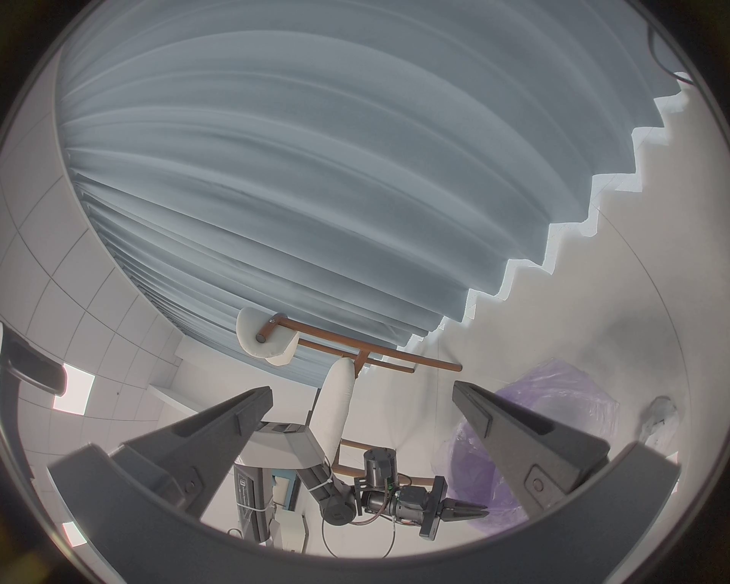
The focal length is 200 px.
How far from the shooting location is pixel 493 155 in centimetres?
34.0

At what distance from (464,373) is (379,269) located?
502 mm

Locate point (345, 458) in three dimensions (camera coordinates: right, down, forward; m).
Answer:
(-0.148, 1.299, 1.261)

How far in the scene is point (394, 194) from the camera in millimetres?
516

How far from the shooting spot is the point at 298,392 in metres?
3.249

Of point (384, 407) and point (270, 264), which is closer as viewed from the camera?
point (270, 264)

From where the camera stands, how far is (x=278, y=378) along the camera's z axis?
3238 mm

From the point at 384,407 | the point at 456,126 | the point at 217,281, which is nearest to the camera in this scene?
the point at 456,126

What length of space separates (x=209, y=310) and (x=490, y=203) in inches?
70.94

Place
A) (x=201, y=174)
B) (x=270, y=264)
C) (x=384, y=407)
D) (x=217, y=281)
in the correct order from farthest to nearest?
1. (x=384, y=407)
2. (x=217, y=281)
3. (x=270, y=264)
4. (x=201, y=174)

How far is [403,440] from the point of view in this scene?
0.798 m

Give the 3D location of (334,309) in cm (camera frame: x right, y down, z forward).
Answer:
(-15.1, 8.1, 97.4)

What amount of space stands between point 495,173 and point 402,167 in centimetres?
26.2

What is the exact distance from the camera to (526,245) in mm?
434

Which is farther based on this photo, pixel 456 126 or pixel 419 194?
pixel 419 194

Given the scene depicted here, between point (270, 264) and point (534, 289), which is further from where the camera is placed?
point (270, 264)

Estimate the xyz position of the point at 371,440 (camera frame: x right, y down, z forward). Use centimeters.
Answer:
(4.5, 93.6, 107.0)

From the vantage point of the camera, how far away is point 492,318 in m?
0.625

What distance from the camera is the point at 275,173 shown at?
46.1cm

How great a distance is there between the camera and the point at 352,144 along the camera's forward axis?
344 mm

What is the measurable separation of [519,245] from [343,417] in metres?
0.667

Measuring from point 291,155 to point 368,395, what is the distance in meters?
1.521

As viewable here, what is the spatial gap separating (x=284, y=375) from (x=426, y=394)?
2893mm
